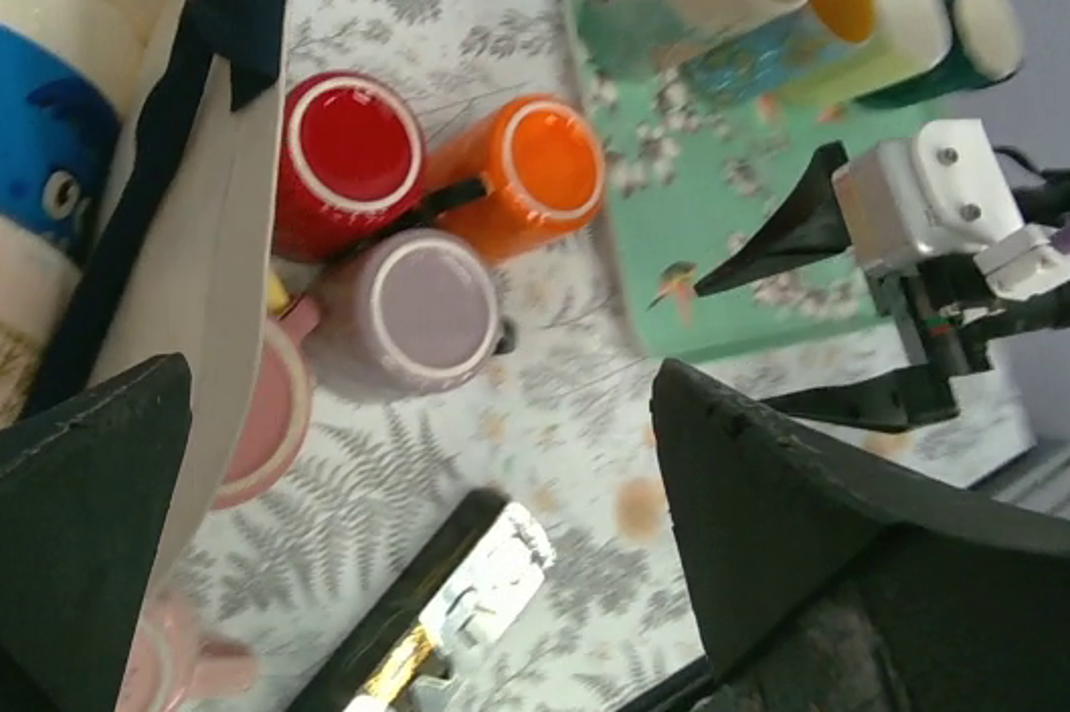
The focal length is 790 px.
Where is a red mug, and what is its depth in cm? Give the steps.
Position in the image: (352, 136)
Endpoints: (345, 249), (358, 75)
Apparent span = √((358 − 345)² + (249 − 75)²) = 174 px
Actual span ≈ 8.8 cm
Depth = focal length × actual span / apparent span = 790 × 8.8 / 174 = 40.0 cm
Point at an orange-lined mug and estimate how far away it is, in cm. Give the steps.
Position in the image: (537, 154)
Endpoints: (486, 118), (548, 241)
Apparent span = √((548 − 486)² + (241 − 118)²) = 138 px
Actual span ≈ 7.7 cm
Depth = focal length × actual span / apparent span = 790 × 7.7 / 138 = 44.1 cm
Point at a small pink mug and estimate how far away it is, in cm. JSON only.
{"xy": [176, 666], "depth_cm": 28.8}
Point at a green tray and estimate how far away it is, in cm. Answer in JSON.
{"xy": [698, 170], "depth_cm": 61.4}
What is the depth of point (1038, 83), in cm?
74.7
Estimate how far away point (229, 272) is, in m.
0.204
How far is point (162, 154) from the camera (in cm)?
24.8
